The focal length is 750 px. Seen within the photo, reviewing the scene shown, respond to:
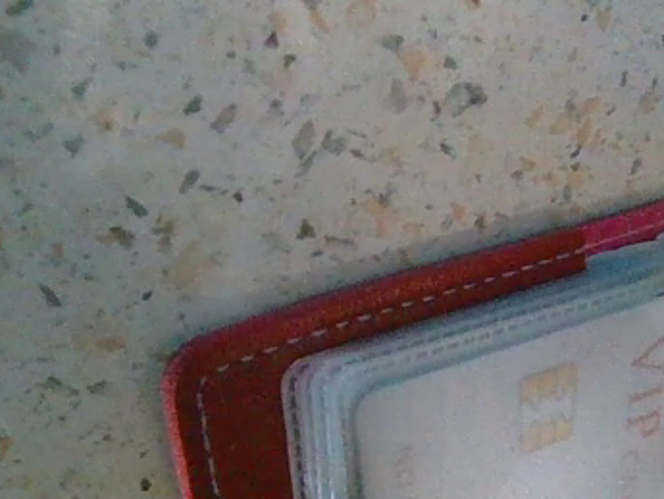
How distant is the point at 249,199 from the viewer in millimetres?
79

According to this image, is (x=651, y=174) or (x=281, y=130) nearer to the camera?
(x=281, y=130)

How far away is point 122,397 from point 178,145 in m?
0.027

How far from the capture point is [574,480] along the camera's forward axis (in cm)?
10.2

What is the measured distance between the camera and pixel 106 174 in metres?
0.071

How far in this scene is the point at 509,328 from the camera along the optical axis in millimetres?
90

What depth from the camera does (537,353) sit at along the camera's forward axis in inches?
3.62

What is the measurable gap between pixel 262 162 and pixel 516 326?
3.7 cm

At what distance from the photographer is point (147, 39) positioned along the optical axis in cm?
7.0

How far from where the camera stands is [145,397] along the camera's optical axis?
7.9cm

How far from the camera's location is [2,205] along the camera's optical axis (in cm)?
6.8

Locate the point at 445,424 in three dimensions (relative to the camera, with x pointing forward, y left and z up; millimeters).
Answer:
(88, -14, -21)

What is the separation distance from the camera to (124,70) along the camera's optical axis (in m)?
0.070

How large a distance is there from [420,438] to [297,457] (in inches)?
0.58

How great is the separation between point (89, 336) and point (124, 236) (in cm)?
1.1

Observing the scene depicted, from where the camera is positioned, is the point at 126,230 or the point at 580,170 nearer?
the point at 126,230

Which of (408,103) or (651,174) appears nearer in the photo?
(408,103)

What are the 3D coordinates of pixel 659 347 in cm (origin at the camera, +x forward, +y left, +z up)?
(10.2, -4.5, -1.4)

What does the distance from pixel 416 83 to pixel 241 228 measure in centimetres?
2.5

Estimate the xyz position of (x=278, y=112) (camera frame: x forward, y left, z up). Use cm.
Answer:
(7.8, 0.5, 1.4)
